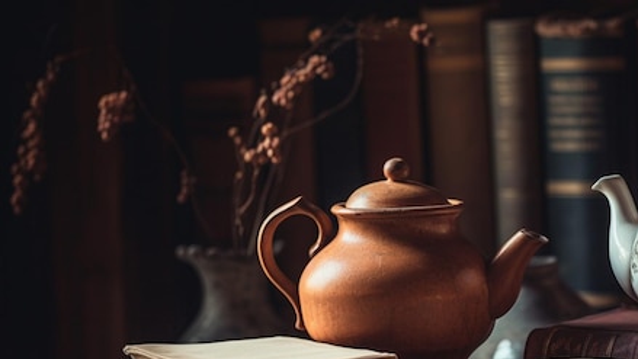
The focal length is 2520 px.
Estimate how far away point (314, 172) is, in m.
2.47
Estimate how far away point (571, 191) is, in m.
2.36
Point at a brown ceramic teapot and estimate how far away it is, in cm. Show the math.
Pixel: (398, 275)
Edge pixels: (259, 243), (515, 298)
Size in the image = √((515 - 259)² + (298 - 243)²) = 262 px
Physical size ≈ 19.9 cm
Distance = focal length · physical size / size in the image = 2520 · 19.9 / 262 = 191.4 cm
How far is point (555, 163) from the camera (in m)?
2.37
